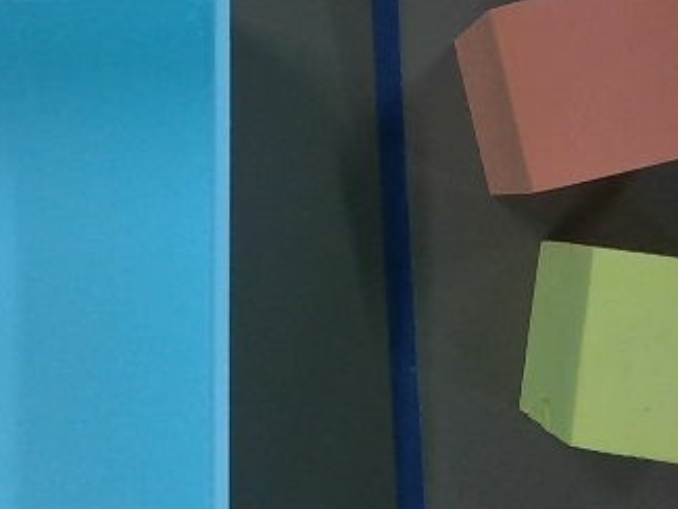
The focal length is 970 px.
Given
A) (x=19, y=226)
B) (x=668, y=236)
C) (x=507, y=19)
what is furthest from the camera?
(x=668, y=236)

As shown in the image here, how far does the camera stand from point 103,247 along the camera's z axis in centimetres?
35.9

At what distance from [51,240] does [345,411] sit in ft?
0.422

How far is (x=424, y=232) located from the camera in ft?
1.218

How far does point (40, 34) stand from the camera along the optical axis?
1.156 feet

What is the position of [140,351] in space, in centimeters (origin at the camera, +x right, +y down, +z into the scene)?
(-7.5, 3.7, 36.3)

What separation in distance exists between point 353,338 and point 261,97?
0.321 ft

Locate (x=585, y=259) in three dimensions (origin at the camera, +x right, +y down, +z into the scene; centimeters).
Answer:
(7.9, 0.1, 32.6)

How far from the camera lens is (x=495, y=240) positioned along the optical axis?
0.374 metres

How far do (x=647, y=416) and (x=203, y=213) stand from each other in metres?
0.166

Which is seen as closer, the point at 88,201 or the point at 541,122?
the point at 541,122

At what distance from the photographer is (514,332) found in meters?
0.376

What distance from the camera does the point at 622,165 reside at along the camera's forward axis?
0.319 meters

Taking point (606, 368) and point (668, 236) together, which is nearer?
point (606, 368)

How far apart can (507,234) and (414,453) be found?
9.0 centimetres

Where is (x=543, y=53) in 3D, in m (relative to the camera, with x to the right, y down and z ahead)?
(0.065, -0.064, 0.315)

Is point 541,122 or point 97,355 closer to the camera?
point 541,122

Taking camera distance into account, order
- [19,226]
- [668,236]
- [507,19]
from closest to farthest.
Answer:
[507,19], [19,226], [668,236]

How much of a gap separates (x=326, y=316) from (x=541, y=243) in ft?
0.278

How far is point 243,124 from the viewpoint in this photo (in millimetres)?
364

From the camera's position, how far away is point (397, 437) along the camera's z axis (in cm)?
37.5

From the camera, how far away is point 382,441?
375 millimetres

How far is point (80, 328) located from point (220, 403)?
0.376ft
